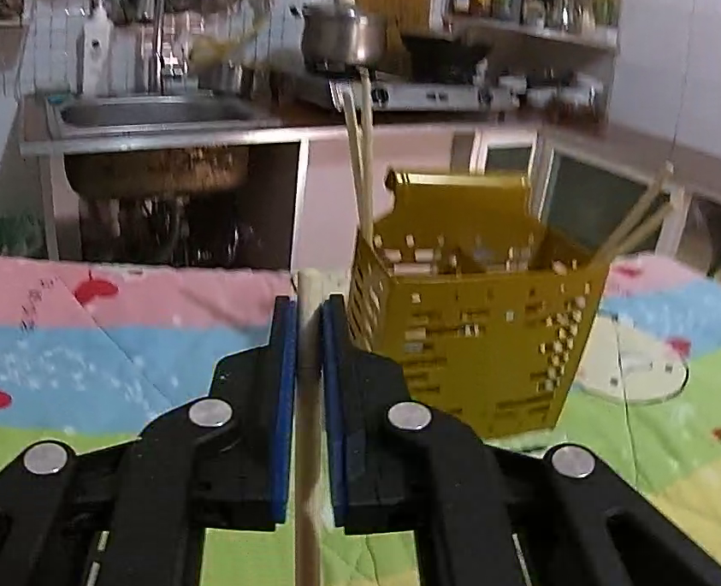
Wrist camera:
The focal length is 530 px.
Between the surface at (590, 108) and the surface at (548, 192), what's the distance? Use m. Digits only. 0.46
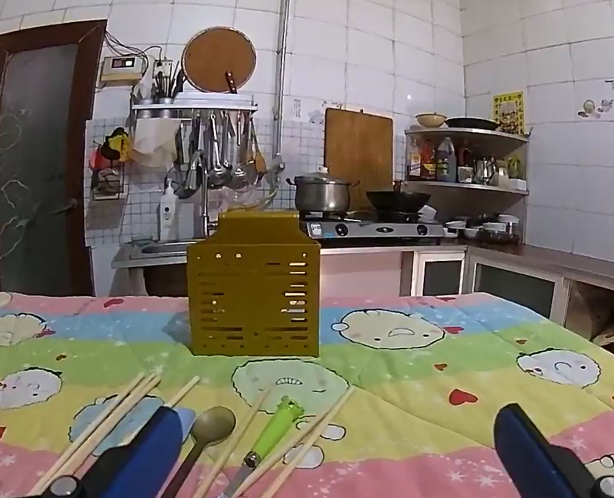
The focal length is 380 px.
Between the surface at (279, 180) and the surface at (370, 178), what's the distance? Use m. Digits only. 0.55
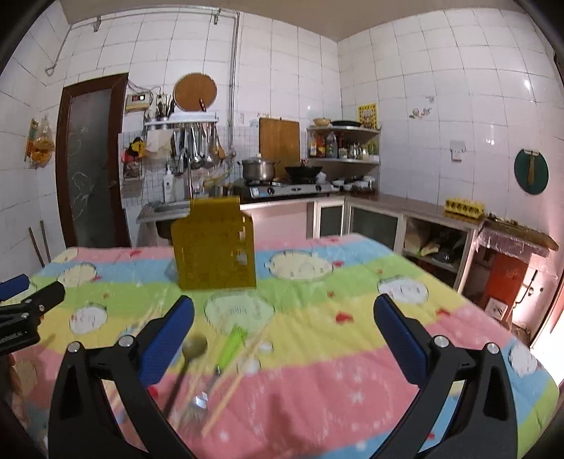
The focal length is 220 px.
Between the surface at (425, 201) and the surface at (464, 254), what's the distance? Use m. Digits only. 0.83
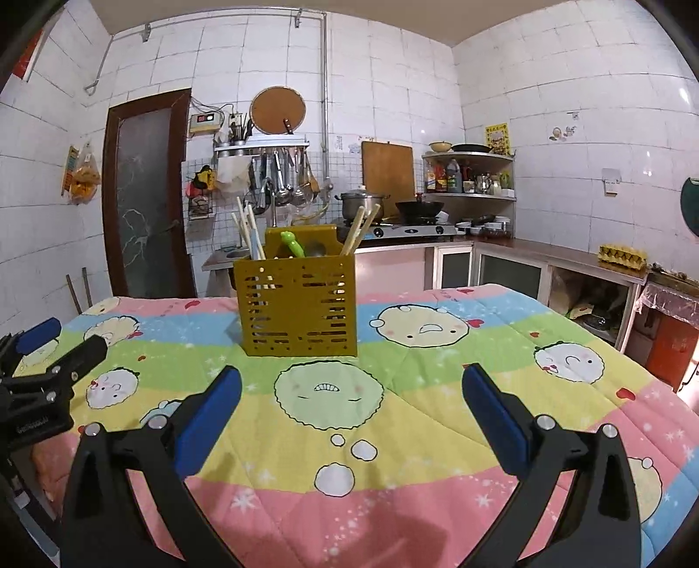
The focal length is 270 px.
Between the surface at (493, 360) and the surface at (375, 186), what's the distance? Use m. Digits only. 1.74
